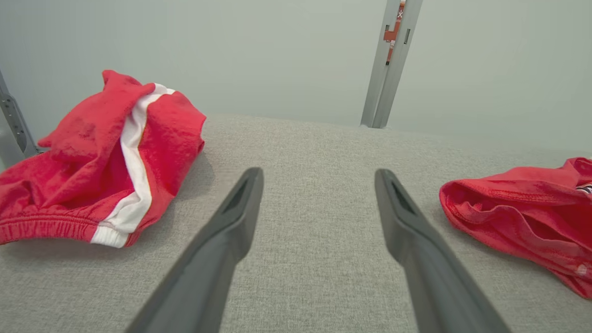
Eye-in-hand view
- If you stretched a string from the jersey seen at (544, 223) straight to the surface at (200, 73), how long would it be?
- About 72.3 cm, straight-line.
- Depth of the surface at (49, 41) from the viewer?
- Somewhere near 67.5 cm.
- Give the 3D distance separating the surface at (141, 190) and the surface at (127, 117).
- Close to 7.1 cm.
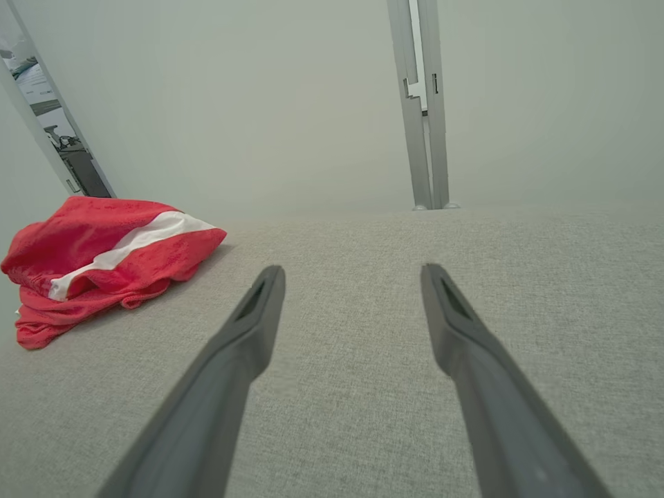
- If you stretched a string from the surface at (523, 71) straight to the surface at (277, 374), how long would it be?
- About 61.5 cm, straight-line.
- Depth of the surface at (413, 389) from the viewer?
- Somewhere near 21.9 cm.
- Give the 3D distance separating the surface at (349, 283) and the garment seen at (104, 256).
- Close to 28.5 cm.
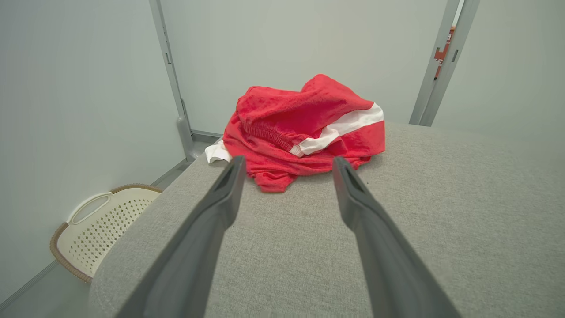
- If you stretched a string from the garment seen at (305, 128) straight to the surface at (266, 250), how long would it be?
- About 16.4 cm, straight-line.
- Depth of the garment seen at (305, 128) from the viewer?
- Somewhere near 30.3 cm.
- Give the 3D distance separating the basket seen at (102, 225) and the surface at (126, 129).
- Close to 26.9 cm.
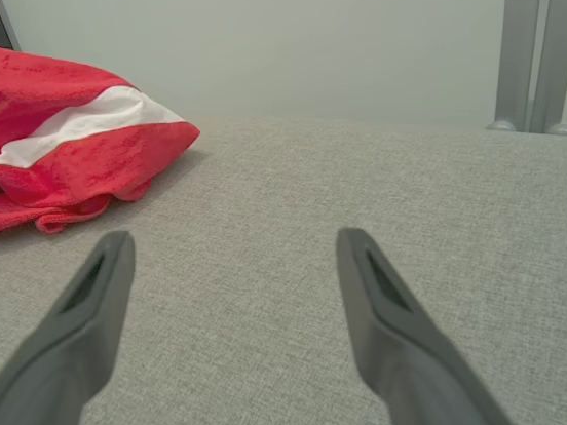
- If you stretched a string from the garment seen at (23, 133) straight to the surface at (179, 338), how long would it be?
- About 20.4 cm, straight-line.
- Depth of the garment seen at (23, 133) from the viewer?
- Somewhere near 34.8 cm.
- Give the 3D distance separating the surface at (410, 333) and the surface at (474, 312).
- Close to 17.5 cm.
